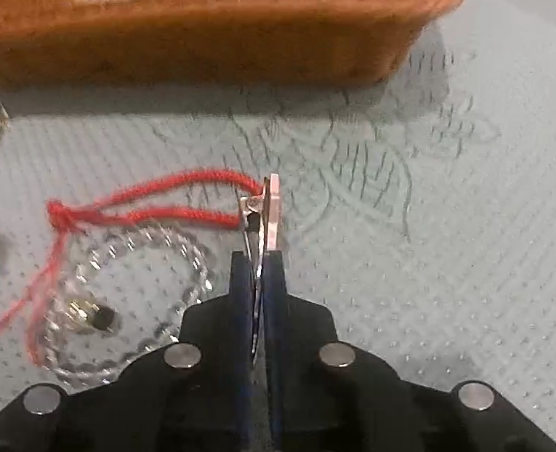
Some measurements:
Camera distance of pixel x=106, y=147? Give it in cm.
18.8 centimeters
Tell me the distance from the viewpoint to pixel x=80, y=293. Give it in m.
0.147 meters
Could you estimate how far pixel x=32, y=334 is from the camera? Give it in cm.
13.9 centimeters
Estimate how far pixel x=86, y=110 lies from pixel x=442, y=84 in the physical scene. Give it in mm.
175 millimeters
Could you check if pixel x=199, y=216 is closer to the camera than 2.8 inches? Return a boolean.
false
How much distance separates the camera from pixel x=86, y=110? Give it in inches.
8.1 inches
